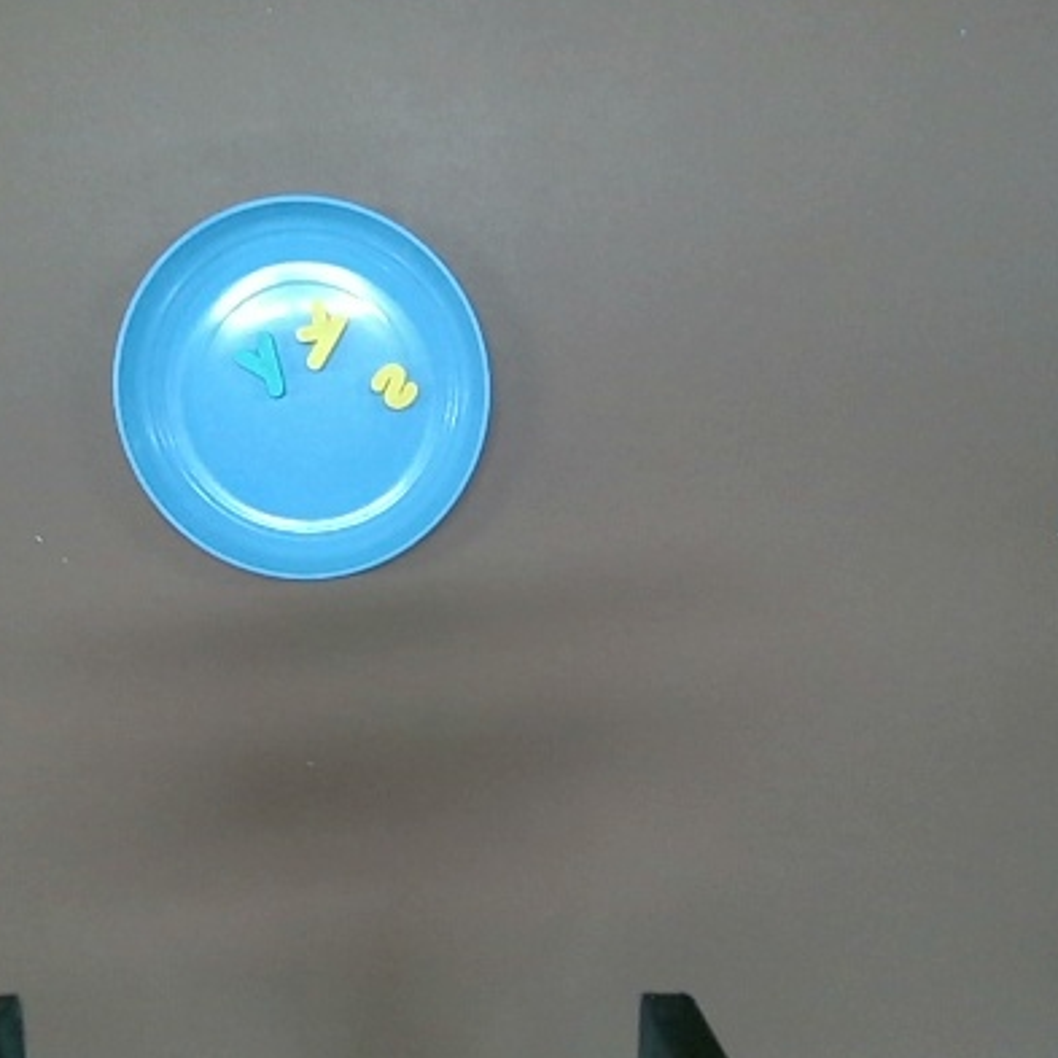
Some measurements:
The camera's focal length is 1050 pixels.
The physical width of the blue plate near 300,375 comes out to 0.196m.
